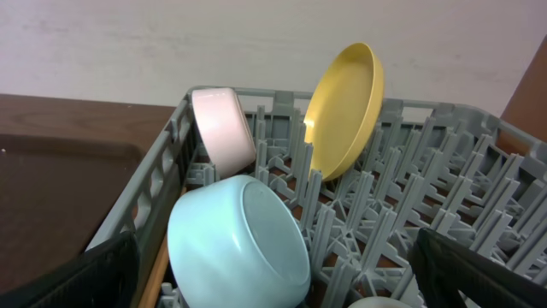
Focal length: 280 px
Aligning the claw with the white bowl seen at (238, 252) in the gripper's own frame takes 2.0 cm left and 5.0 cm down.
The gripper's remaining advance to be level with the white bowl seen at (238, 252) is 5.2 cm.
